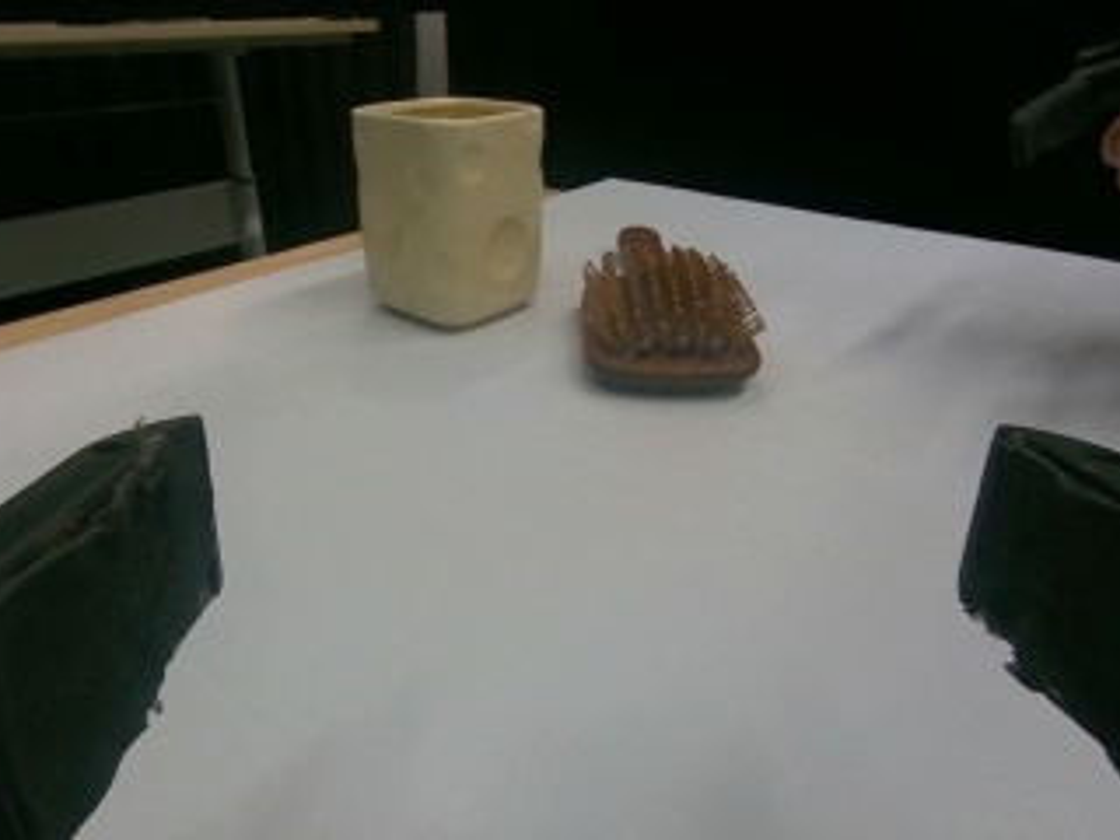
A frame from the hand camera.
With x increasing to the right across the image, is the x-coordinate of the hairbrush greater than that of the cup?
Answer: Yes.
Suppose the camera faces due south. Is the cup on the west or east side of the hairbrush?
Answer: East.
